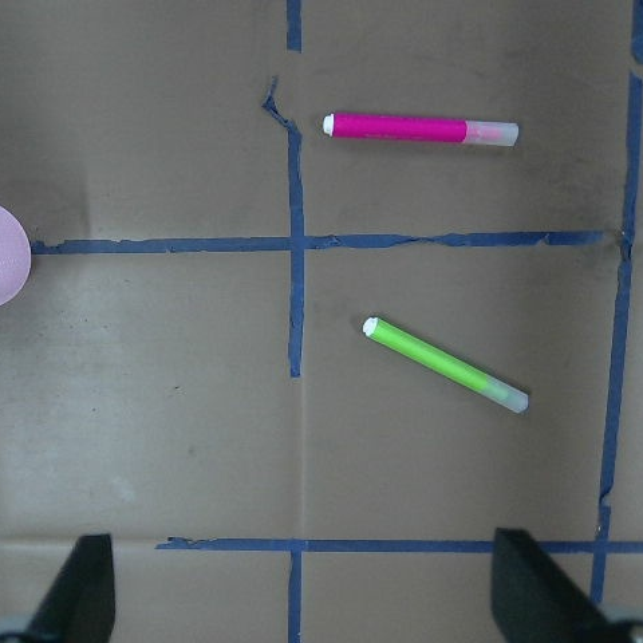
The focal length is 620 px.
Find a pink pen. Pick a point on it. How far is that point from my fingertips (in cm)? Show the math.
Where the fingertips would meet: pixel (300, 550), depth ≈ 16.0 cm
Pink pen: pixel (344, 126), depth ≈ 43.3 cm
Forward = object depth - fingertip depth = 43.3 - 16.0 = 27.3 cm
Right of the fingertips ≈ 5.0 cm
Down from the fingertips ≈ -19.3 cm
Straight-line distance = √(forward² + right² + down²) = √(27.3² + 5.0² + (-19.3)²) = 33.8 cm
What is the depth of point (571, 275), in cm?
45.2
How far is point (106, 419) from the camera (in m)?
0.48
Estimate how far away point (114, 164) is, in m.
0.45
